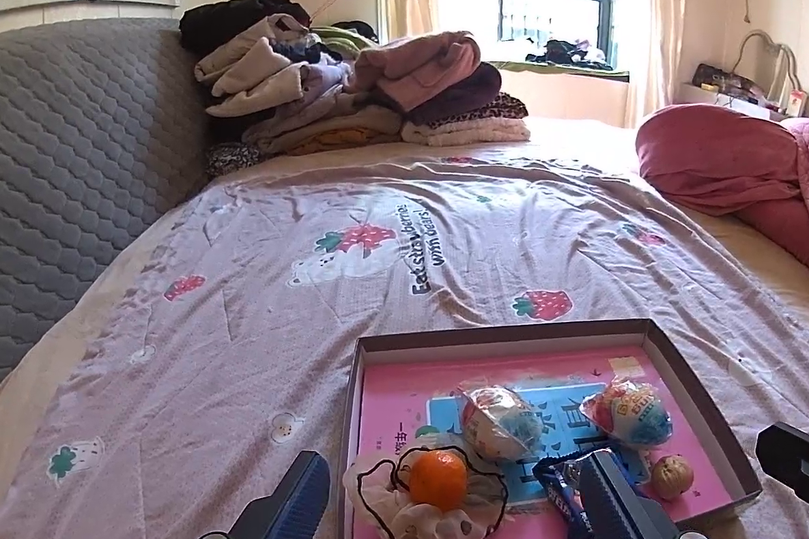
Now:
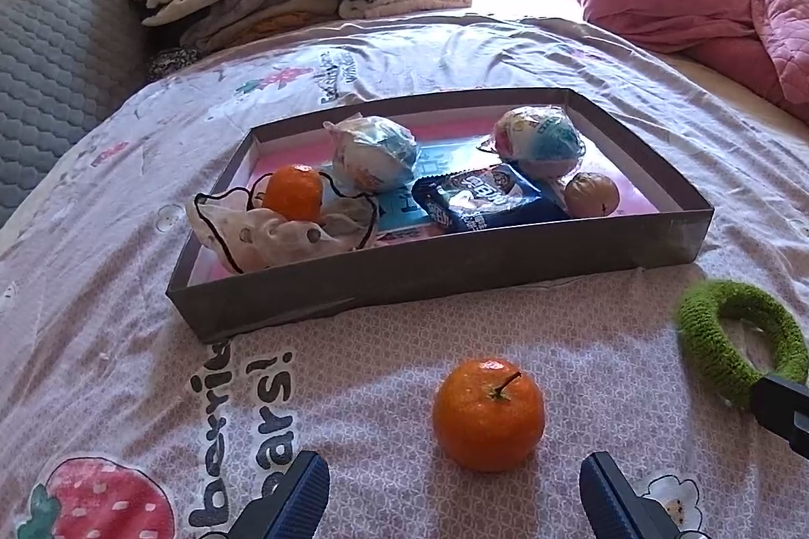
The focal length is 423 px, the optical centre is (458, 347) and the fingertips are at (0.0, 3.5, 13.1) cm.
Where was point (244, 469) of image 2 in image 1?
out of view
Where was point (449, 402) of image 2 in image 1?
out of view
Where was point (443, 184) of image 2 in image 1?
[563, 476]
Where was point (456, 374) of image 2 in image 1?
out of view
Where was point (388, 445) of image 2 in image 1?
out of view
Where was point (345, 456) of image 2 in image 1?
out of view
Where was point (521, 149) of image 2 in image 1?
[622, 431]
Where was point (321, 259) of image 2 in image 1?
out of view
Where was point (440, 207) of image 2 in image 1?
[561, 501]
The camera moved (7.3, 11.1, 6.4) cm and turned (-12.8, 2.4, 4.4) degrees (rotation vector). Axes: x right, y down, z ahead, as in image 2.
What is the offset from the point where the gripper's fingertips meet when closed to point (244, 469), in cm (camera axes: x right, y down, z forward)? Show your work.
In image 1: out of view, so can't triangulate
Estimated depth ≈ 14.7 cm
Right of the camera ≈ -8.5 cm
Down from the camera ≈ 4.8 cm
Offset = (right, down, depth) - fingertips = (-8.5, 4.8, 14.7) - (0.0, 3.5, 13.1) = (-8.5, 1.3, 1.6) cm
Between the fingers? no
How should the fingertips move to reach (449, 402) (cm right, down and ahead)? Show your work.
In image 1: out of view, so can't triangulate
Estimated depth ≈ 13.9 cm
Right of the camera = (x - centre x) · depth / focal length = (449 - 458) · 13.9 / 423 = -0.3 cm
Down from the camera = (y - centre y) · depth / focal length = (402 - 347) · 13.9 / 423 = 1.8 cm
Offset = (right, down, depth) - fingertips = (-0.3, 1.8, 13.9) - (0.0, 3.5, 13.1) = (-0.3, -1.7, 0.8) cm
Between the fingers? maybe
